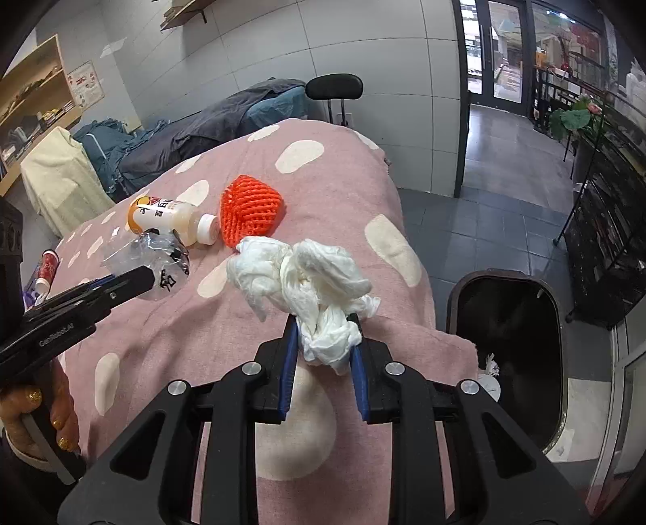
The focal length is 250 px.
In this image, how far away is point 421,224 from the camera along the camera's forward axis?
1173mm

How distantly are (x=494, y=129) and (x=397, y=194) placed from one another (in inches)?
120.04

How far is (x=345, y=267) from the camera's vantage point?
101 mm

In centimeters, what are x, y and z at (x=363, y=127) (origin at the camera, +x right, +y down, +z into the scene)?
(21.0, -73.0, 119.7)

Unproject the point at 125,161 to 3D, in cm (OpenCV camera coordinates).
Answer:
(-153.6, -77.0, 133.7)

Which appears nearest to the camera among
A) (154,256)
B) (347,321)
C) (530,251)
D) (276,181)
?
(347,321)

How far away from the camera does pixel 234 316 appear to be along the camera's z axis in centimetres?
17.4

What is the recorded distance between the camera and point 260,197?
25.9 centimetres

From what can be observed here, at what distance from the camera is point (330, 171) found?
10.67 inches

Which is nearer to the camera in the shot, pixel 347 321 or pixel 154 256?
pixel 347 321

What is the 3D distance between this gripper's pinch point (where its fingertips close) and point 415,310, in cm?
7.7

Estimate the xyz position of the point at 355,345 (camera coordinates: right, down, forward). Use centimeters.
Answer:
(1.2, 3.4, 9.6)

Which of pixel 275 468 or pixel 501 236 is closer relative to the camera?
pixel 275 468

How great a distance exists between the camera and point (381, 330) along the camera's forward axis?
5.39 inches

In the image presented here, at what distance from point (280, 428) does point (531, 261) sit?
1.268 metres

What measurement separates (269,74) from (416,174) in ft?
3.453

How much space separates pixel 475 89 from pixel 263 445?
455.2 centimetres

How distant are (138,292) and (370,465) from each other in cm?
18.2

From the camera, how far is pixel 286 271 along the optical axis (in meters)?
0.106

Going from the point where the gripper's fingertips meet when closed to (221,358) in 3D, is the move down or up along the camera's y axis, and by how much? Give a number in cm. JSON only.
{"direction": "down", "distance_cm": 2.8}

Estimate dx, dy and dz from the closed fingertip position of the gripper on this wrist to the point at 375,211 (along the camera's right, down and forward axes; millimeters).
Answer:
(46, -83, 94)

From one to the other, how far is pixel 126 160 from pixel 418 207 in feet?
6.854

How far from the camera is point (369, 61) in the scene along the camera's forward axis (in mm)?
884

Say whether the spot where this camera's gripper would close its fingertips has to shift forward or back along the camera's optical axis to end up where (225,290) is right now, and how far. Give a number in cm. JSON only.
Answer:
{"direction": "forward", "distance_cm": 8.4}

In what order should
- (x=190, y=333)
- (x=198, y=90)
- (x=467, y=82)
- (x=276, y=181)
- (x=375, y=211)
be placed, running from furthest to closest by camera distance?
(x=198, y=90) → (x=467, y=82) → (x=276, y=181) → (x=375, y=211) → (x=190, y=333)

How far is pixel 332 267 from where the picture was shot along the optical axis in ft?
0.324

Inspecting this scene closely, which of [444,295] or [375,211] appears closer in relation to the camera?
[375,211]
